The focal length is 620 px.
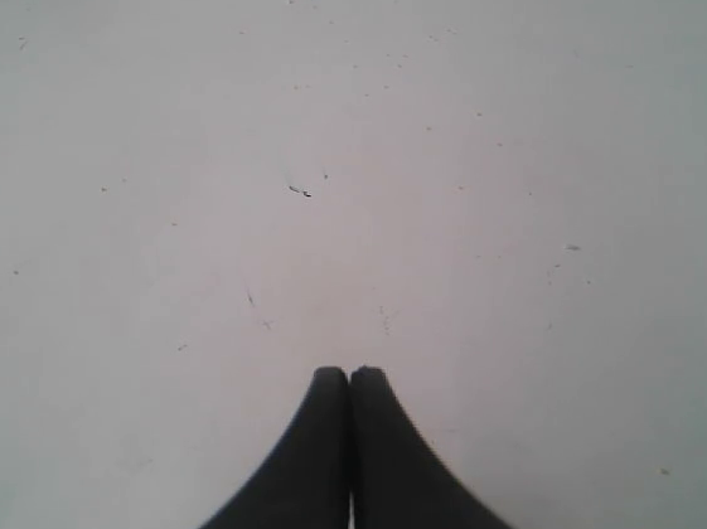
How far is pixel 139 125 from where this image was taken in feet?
1.18

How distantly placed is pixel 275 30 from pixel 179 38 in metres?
0.07

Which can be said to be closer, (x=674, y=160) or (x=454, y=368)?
(x=454, y=368)

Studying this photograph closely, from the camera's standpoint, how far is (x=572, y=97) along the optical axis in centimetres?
35.5

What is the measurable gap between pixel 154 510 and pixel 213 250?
119 mm

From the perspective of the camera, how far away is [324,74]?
14.99 inches

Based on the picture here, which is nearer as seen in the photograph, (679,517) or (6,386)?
(679,517)

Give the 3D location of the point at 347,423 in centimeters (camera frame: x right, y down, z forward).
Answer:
(-0.1, 2.4, 9.4)

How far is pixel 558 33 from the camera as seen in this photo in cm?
39.6

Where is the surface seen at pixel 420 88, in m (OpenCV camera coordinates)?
(0.040, -0.105, 0.368)

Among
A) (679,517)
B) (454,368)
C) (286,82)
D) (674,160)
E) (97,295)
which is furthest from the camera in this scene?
(286,82)

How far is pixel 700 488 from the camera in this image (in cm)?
21.0

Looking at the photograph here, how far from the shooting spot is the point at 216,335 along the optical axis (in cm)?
26.2

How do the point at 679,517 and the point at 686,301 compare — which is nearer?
the point at 679,517

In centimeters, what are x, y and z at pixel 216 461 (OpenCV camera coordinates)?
(-5.0, 7.2, 22.7)

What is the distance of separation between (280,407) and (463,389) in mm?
70

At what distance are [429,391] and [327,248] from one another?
0.09 m

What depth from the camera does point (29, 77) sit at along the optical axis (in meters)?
0.40

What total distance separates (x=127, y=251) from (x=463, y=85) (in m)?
0.21

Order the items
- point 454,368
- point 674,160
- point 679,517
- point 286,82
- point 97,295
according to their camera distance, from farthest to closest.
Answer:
point 286,82, point 674,160, point 97,295, point 454,368, point 679,517

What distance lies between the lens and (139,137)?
13.83 inches

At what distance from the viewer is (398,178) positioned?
0.32 metres
